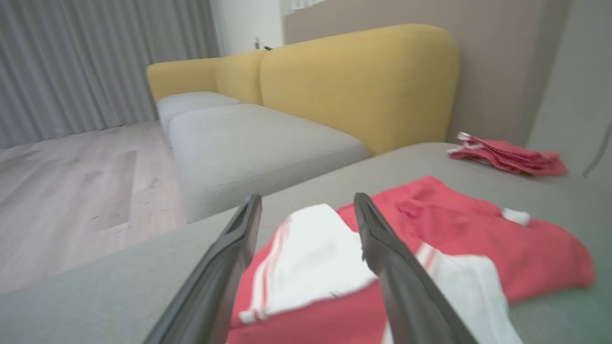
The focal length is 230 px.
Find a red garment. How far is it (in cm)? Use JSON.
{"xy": [517, 160], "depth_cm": 41.6}
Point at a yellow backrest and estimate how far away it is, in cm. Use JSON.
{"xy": [366, 81], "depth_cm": 76.6}
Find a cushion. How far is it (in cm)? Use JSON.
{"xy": [251, 149], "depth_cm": 67.5}
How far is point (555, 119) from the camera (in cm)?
76.8
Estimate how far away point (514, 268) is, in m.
0.214
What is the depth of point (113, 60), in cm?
263.4
